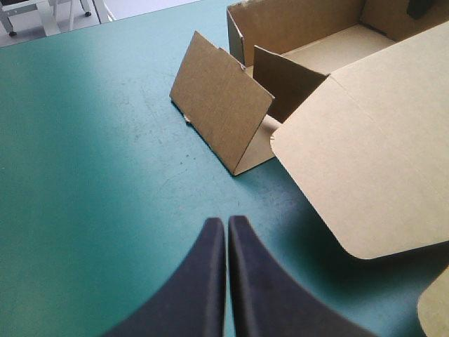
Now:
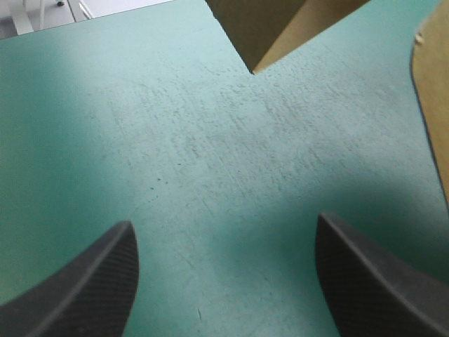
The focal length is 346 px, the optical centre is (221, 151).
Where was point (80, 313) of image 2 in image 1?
on the gripper
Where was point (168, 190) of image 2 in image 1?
[196, 165]
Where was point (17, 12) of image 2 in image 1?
[48, 23]
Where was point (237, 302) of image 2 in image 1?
hidden
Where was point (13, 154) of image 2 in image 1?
[57, 135]
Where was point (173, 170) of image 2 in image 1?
[201, 148]
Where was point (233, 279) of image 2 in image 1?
hidden
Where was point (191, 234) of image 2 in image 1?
[218, 202]
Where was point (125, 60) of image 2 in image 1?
[154, 54]
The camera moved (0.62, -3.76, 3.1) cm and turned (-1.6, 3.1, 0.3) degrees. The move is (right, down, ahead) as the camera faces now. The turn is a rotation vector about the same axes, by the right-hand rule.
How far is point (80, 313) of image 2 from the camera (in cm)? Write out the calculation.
Match in image 1: it moves with the camera, so can't triangulate
Estimated depth: about 7.6 cm
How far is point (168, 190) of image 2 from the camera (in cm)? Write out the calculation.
Match in image 1: (196, 165)
Lens distortion: small
With the camera's turn undone = (196, 165) rotated by (1.6, -3.1, -0.3) degrees = (177, 156)
Shift in y = 156 - 190 = -34 px
Pixels from centre = 156 - 151 = 5 px
Depth = (focal length * move down - pixels from centre * move ahead) / shift = (346 * (-3.76) - 5 * 3.1) / (-34) = (-1300.96 - 15.5) / (-34) = -1316.46 / (-34) = 38.7 cm
